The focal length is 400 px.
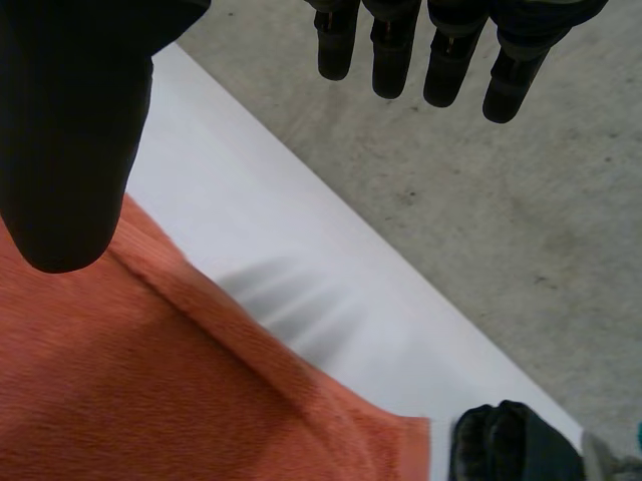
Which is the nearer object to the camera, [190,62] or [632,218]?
[632,218]

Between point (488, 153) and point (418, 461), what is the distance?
0.398 meters

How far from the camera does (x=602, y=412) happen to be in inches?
19.88

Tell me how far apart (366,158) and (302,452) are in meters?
0.449

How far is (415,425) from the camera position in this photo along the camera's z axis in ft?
0.926

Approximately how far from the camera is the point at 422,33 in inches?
20.80

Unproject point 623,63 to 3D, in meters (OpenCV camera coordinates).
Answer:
(0.345, -0.196, 0.442)

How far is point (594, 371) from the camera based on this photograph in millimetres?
502

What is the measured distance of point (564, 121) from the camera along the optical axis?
475 millimetres

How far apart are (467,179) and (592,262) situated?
0.181 meters

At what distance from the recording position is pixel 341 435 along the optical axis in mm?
235

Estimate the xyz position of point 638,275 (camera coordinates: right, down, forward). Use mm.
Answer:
(383, 45, 467)

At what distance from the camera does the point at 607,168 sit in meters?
0.464

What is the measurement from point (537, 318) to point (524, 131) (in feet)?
0.800

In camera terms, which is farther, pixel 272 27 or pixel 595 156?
pixel 272 27

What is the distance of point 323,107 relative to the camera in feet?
1.978

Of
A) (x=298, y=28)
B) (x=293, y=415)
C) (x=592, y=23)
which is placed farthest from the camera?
(x=298, y=28)

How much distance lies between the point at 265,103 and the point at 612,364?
24.06 inches

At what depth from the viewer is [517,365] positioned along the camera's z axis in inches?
21.17

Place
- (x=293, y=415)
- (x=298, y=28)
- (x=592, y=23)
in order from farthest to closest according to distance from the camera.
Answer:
1. (x=298, y=28)
2. (x=592, y=23)
3. (x=293, y=415)

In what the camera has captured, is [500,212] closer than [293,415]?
No

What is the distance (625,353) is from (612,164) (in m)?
0.233

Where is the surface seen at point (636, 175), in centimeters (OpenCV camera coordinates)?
(36.9, -7.1, 45.3)
